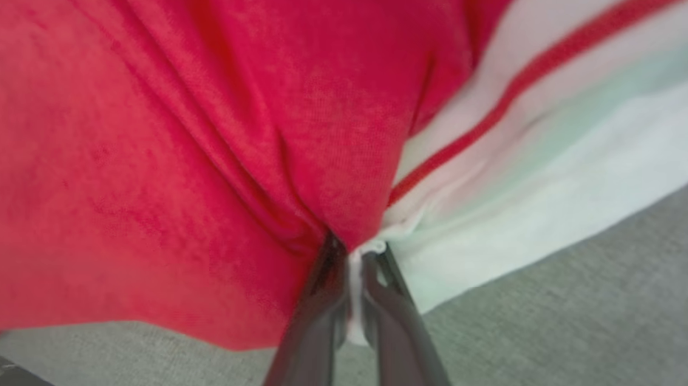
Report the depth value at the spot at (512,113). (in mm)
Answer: 97 mm
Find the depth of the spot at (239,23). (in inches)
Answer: 3.8 in
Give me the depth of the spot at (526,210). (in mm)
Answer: 97 mm
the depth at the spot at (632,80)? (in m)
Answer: 0.092 m
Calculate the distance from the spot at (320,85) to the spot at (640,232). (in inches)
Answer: 3.9 in
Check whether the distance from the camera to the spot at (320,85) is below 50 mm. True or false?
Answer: false
